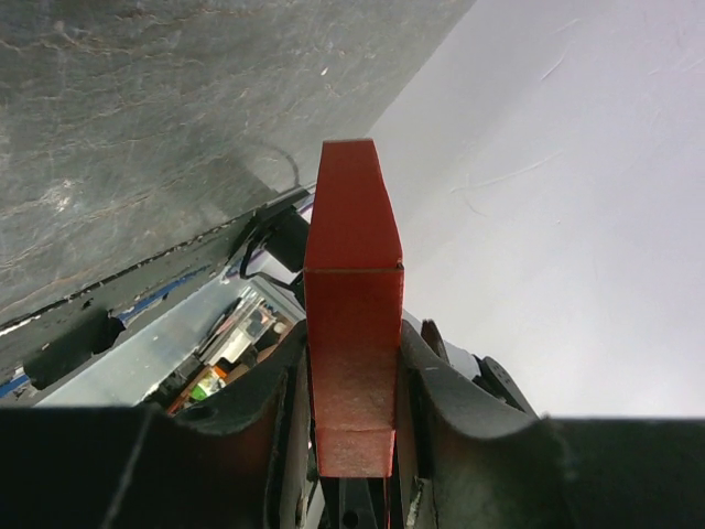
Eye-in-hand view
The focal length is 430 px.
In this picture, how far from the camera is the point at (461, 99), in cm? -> That's 73 cm.
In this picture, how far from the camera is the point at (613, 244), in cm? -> That's 77 cm.
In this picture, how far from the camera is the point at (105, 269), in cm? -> That's 22 cm.
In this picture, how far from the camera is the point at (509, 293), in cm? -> That's 84 cm.
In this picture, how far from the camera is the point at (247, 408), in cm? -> That's 7 cm.
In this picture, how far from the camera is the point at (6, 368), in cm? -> That's 21 cm.
